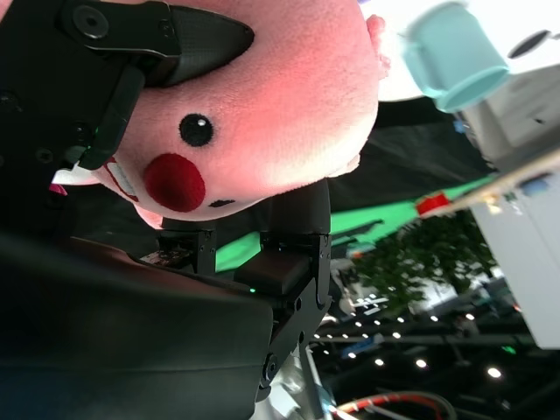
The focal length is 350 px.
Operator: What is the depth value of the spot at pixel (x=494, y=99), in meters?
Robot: approx. 1.811 meters
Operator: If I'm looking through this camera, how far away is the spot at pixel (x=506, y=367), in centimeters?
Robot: approx. 350.7 centimeters
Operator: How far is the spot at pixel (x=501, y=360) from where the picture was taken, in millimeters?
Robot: approx. 3644 millimeters
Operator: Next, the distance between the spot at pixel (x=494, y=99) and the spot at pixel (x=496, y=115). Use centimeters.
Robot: approx. 8.7 centimeters
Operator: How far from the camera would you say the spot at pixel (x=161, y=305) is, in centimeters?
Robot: approx. 6.3 centimeters
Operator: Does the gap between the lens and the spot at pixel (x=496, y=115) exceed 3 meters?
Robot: no
